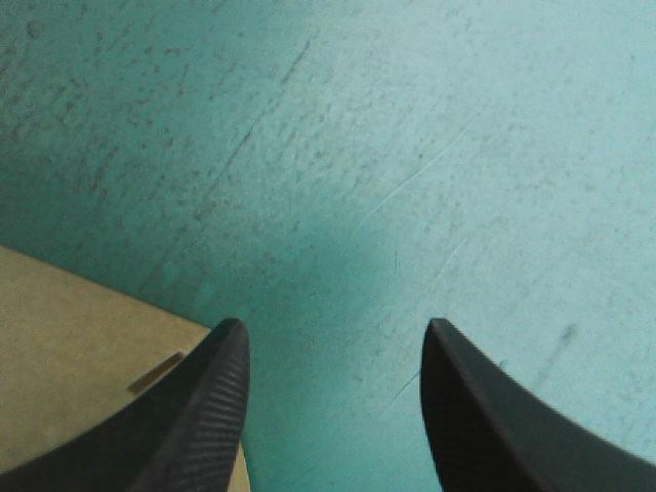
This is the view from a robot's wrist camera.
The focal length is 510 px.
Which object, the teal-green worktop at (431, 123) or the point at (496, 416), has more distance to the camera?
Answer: the teal-green worktop at (431, 123)
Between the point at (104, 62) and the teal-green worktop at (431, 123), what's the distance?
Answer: roughly 6.5 inches
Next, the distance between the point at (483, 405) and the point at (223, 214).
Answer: roughly 7.7 inches
